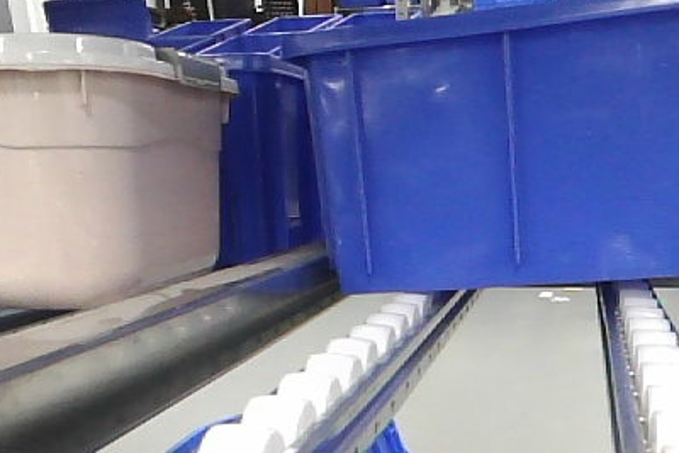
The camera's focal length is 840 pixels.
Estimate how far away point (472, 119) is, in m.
0.518
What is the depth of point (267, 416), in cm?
30.8
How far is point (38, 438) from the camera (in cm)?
30.0
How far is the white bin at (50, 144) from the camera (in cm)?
46.5
